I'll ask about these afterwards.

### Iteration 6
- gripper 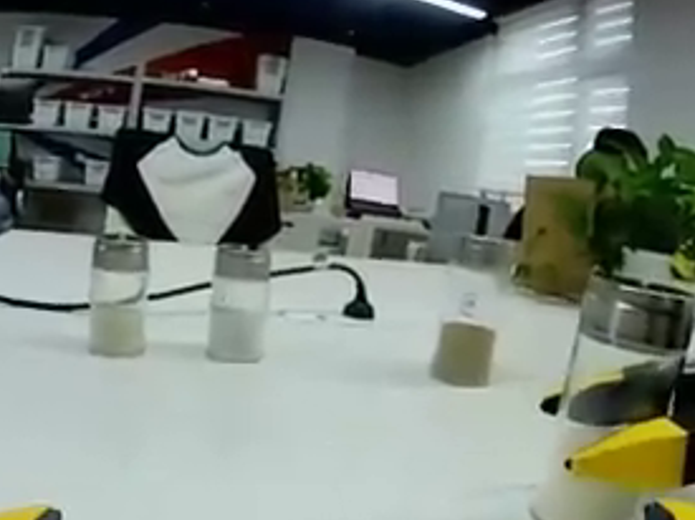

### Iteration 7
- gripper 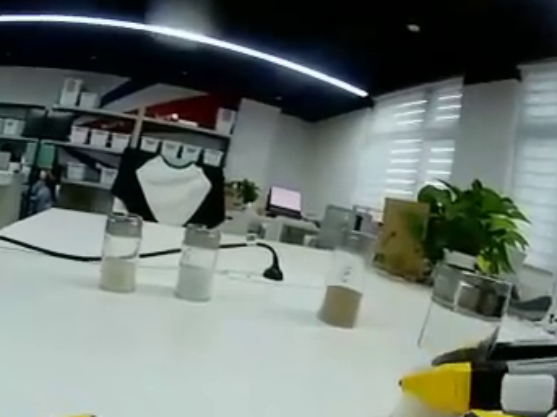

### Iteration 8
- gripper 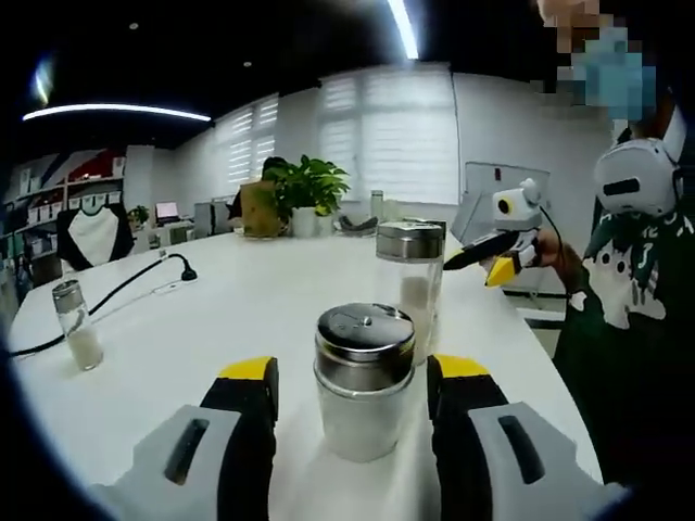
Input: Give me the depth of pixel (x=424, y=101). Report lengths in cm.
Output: 203.1
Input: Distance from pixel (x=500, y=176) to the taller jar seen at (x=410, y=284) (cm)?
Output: 224.5
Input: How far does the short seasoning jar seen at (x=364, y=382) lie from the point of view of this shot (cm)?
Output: 7.8
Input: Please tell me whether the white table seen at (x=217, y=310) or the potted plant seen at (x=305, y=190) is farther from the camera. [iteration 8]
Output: potted plant
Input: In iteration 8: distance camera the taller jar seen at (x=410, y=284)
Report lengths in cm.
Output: 16.6
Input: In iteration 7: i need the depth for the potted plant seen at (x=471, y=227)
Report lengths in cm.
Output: 85.1
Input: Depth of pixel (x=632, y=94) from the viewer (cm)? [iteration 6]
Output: 274.2
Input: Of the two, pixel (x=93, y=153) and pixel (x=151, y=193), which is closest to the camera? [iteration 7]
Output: pixel (x=151, y=193)
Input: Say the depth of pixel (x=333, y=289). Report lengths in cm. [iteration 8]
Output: 37.3
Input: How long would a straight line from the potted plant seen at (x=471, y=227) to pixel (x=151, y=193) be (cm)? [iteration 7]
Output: 108.8
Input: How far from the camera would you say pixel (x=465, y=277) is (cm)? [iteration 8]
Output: 43.6
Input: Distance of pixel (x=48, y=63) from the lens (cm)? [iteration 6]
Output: 420.2
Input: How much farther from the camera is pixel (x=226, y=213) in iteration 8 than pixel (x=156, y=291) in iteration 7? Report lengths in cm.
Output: 127.6
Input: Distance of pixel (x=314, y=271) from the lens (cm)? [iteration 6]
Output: 90.1
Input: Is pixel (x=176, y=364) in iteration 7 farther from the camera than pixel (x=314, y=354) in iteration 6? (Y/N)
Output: N
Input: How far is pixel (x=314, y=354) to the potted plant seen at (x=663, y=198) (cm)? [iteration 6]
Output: 72.2
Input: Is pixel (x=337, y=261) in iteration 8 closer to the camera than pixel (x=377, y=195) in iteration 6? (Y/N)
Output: Y
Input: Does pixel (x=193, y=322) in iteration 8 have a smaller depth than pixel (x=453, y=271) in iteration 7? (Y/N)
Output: N
